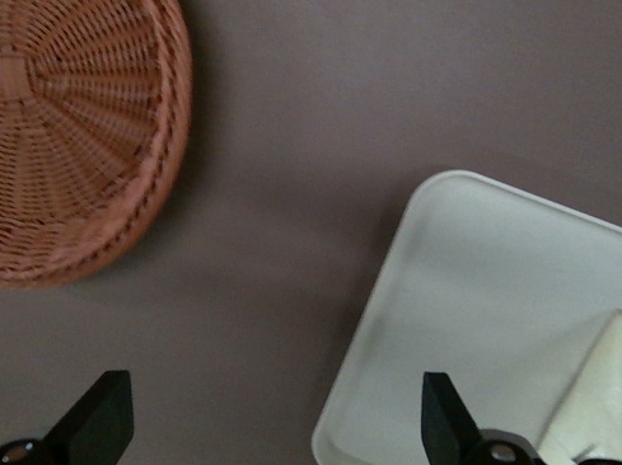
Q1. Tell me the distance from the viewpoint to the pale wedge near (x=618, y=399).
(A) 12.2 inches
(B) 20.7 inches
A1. A

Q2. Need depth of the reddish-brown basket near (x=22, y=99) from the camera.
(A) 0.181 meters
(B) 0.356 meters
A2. B

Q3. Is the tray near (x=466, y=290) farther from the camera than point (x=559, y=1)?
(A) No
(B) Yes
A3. B

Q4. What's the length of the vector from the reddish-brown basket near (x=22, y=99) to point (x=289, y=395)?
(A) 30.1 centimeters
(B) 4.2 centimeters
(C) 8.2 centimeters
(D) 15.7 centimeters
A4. A

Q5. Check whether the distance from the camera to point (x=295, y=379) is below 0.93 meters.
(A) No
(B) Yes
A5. B

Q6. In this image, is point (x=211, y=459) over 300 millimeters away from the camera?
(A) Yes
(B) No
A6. A

